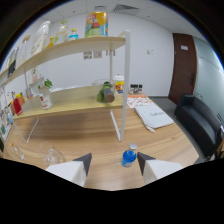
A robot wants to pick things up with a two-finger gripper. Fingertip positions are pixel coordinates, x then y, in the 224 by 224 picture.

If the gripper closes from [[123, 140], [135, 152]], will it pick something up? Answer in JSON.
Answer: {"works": false, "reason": "blocked"}

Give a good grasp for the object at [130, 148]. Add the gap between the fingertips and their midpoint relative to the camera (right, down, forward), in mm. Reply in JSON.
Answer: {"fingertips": [[124, 150], [138, 154]], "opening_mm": 40, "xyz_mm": [50, 104, 208]}

